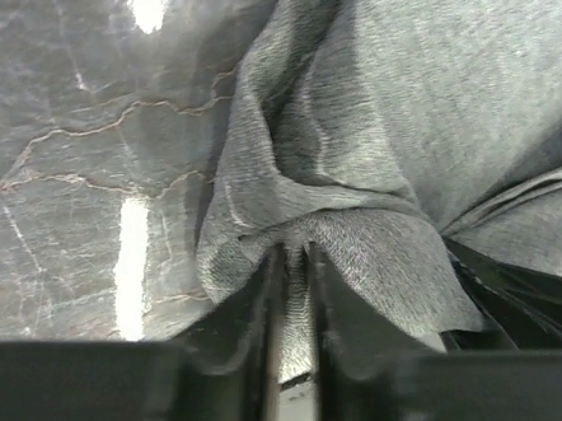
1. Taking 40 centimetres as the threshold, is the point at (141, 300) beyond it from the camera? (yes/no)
No.
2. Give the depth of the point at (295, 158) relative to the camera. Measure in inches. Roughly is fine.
Depth: 6 inches.
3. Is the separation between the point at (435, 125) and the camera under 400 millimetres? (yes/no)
Yes.
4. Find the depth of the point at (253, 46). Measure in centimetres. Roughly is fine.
Roughly 13 centimetres.
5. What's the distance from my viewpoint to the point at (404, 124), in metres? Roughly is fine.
About 0.17 metres.
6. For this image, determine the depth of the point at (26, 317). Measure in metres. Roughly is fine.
Close to 0.15 metres.
